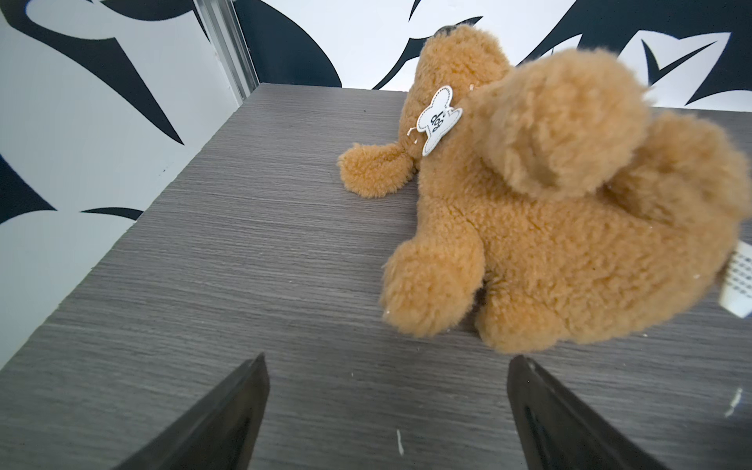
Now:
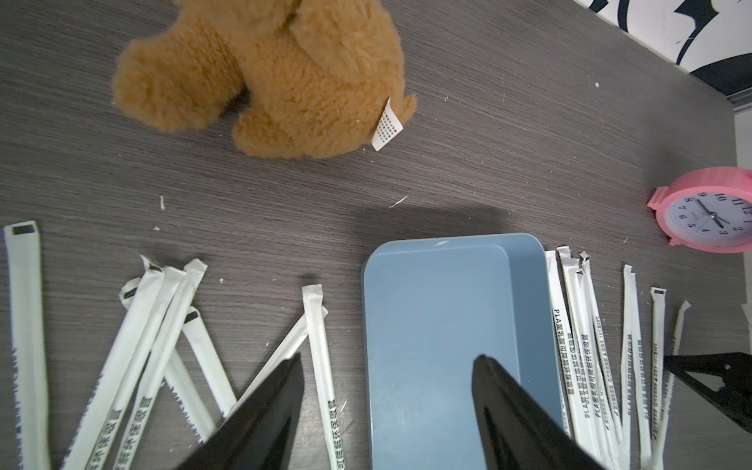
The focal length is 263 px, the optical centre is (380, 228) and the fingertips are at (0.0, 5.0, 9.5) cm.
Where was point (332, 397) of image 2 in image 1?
out of view
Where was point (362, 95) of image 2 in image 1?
[709, 238]
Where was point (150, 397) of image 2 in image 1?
out of view
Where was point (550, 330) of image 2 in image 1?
out of view
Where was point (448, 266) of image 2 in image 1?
out of view
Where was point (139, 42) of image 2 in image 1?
[409, 244]
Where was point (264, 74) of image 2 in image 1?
[536, 245]
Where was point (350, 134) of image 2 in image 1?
[681, 298]
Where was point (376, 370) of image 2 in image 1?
out of view
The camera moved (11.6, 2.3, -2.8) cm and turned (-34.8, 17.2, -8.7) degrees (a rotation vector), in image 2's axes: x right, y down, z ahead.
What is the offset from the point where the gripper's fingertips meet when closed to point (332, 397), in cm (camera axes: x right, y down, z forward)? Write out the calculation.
In image 1: out of view, so can't triangulate
Depth by eye ~ 21.6 cm
Right of the camera ~ -4.0 cm
Down from the camera ~ 13.0 cm
From the fingertips = (right, down, depth) - fingertips = (-4.0, 13.0, 21.6) - (0.0, 5.0, 9.5) = (-4.0, 8.0, 12.1) cm
Between the fingers? no
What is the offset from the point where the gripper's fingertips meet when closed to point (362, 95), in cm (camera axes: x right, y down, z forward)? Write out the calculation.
In image 1: (709, 238)
Lens distortion: small
Without the rotation = (709, 238) rotated by (34.8, -17.2, 8.7) degrees = (586, 122)
Disparity in x = 586 - 362 = 224 px
Pixels from centre = 586 - 380 = 206 px
Depth = (focal length * move right - pixels from centre * move ahead) / disparity = (263 * 11.6 - 206 * (-2.8)) / 224 = (3050.8 - (-576.8)) / 224 = 3627.6 / 224 = 16.2 cm
Right of the camera ~ -1.1 cm
Down from the camera ~ -7.7 cm
From the fingertips = (right, down, depth) - fingertips = (-1.1, -7.7, 16.2) - (0.0, 5.0, 9.5) = (-1.1, -12.7, 6.7) cm
Between the fingers? no
